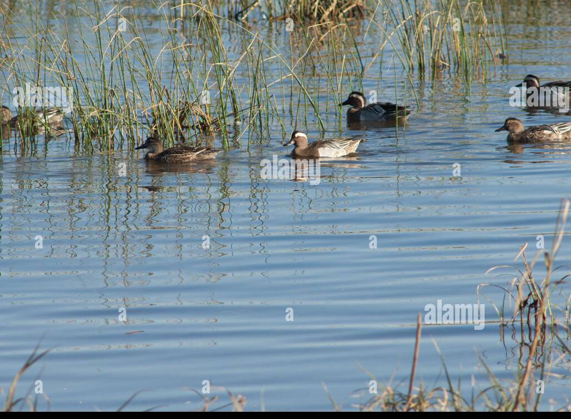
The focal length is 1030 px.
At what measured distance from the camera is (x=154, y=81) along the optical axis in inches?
452

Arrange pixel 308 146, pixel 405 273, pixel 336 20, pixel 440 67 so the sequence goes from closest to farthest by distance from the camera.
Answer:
1. pixel 405 273
2. pixel 308 146
3. pixel 440 67
4. pixel 336 20

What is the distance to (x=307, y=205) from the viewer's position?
31.4 feet

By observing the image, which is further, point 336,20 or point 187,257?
point 336,20

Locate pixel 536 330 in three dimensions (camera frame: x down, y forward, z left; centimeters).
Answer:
(57, 486, -118)

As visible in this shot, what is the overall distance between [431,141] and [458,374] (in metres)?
6.64

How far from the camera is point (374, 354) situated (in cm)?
598

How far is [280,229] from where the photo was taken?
8.75 metres

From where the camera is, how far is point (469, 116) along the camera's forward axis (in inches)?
519

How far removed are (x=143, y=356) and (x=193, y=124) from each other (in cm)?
683

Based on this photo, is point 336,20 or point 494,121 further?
point 336,20

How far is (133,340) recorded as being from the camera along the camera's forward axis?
6351 mm

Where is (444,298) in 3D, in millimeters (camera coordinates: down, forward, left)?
(589, 6839, -1056)

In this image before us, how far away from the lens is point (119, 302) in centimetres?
704

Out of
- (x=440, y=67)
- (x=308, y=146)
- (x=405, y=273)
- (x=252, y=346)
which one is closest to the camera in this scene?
(x=252, y=346)

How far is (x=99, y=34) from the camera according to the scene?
35.7 ft

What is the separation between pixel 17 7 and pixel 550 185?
14.2 meters

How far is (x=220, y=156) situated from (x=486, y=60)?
6188 millimetres

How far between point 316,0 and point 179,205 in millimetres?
9174

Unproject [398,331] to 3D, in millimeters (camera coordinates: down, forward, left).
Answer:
(746, 6327, -693)

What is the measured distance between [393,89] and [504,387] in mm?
10136

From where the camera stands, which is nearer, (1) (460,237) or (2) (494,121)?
(1) (460,237)

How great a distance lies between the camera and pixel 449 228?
8.54 meters
